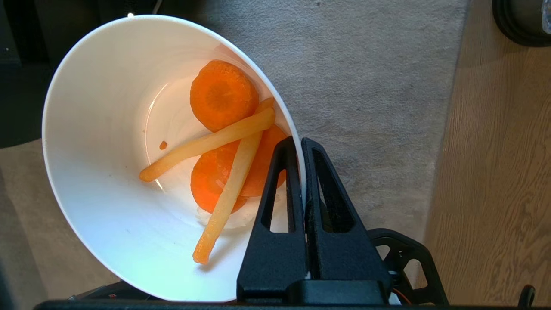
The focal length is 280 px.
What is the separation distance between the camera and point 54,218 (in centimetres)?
103.3

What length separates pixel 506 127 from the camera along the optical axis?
2.247ft

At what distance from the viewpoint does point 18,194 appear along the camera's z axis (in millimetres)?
1028

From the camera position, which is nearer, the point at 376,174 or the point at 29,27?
the point at 29,27

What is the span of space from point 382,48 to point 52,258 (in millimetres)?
1422

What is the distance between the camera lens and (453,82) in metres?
0.672

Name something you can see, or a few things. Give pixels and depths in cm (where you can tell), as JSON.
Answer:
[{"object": "wooden floor", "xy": [495, 172], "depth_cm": 72.4}, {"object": "dish", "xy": [107, 181]}, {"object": "scraps", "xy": [223, 142]}]

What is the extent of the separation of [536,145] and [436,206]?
27.8cm

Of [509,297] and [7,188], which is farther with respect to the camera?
[7,188]

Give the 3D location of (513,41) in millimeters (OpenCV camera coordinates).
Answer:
(541, -264, 625)

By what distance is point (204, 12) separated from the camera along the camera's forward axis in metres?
0.716

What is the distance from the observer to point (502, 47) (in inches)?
24.93

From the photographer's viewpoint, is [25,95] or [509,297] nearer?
[25,95]

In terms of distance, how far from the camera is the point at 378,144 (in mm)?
751

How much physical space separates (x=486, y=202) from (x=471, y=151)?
161mm

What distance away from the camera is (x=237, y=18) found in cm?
70.8

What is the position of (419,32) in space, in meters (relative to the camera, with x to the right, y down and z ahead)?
(0.340, -0.296, 0.651)

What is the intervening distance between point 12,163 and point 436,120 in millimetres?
1404
